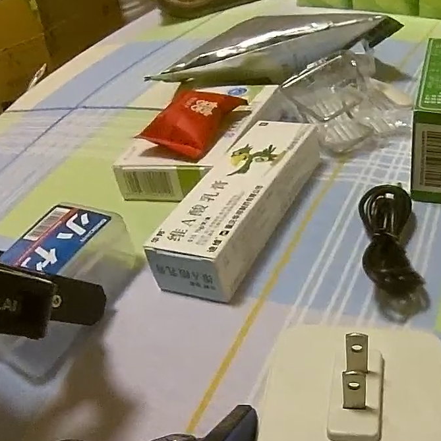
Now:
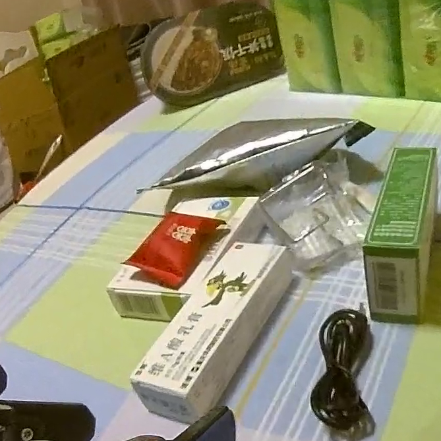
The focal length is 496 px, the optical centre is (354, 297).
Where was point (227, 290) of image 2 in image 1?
[254, 160]
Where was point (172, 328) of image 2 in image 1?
[193, 195]
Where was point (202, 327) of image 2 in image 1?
[229, 194]
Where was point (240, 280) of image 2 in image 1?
[269, 151]
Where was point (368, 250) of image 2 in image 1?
[419, 117]
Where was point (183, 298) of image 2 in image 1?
[203, 170]
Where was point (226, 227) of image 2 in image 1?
[247, 109]
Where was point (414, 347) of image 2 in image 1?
out of view
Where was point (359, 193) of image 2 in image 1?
[384, 88]
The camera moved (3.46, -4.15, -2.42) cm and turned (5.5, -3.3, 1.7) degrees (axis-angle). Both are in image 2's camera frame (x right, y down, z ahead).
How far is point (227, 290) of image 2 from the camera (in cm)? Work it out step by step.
Same point in image 1: (254, 160)
Lens distortion: too large to triangulate
Estimated depth ≈ 28.1 cm
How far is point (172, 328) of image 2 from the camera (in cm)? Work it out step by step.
Same point in image 1: (193, 195)
Lens distortion: too large to triangulate
Estimated depth ≈ 26.0 cm
